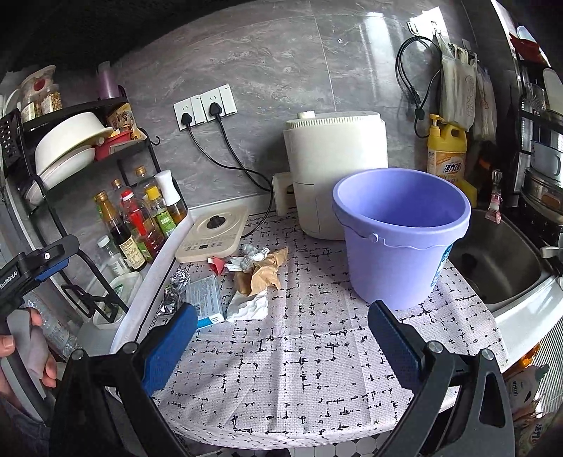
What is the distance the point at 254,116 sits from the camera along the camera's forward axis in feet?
1.670

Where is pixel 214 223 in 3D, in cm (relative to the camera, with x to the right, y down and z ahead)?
(-18.3, -4.9, 57.7)

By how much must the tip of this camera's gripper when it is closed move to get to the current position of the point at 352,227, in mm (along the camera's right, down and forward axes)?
(77, -52, 101)

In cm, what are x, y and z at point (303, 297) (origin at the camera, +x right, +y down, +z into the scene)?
(3.8, 9.6, 35.8)

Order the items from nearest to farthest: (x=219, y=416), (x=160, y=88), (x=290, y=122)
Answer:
(x=219, y=416) → (x=290, y=122) → (x=160, y=88)

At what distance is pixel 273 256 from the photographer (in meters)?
0.407

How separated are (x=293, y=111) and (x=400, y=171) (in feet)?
1.112

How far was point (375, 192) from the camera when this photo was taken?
339 millimetres

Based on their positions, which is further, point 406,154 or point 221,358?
point 406,154

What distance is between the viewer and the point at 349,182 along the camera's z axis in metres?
0.313

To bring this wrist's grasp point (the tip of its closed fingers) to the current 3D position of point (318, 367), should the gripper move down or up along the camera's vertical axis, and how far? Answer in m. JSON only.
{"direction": "down", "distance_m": 0.132}

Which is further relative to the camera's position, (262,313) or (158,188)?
(158,188)

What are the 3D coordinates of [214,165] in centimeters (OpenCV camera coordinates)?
(-19.7, -22.5, 59.1)

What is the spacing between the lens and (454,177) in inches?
18.77

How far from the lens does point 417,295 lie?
0.253 meters

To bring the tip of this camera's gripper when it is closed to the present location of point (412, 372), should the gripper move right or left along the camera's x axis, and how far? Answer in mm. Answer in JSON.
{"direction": "right", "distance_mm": 49}

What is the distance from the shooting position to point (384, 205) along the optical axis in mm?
349

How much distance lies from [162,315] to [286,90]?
608mm

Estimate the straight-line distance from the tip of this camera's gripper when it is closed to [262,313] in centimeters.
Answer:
22.1

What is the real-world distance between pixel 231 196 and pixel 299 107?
13.23 inches

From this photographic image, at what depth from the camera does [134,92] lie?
432 mm

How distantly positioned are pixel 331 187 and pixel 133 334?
1.618 feet

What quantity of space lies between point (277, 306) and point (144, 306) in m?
0.306

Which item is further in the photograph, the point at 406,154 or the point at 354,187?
the point at 406,154

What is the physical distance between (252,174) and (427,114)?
57.1 cm

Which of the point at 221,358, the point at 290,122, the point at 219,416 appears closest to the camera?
the point at 219,416

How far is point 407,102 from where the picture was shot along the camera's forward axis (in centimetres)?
44.5
